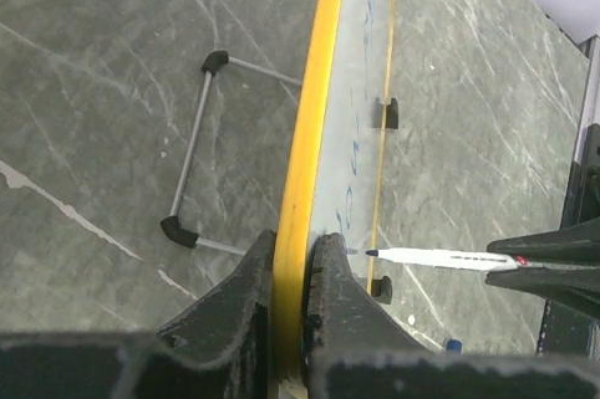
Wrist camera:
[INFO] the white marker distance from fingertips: 15.5cm.
